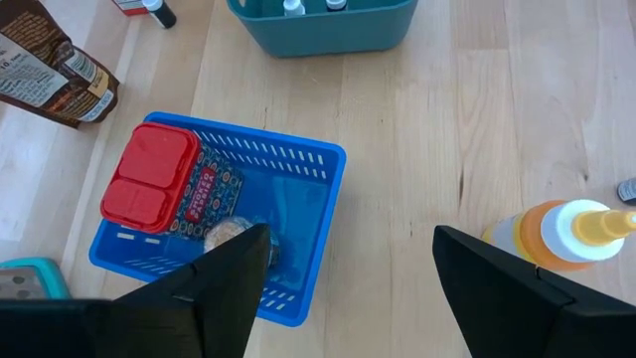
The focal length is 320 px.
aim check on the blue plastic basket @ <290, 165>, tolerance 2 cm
No.

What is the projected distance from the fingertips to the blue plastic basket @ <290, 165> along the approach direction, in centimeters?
13.9

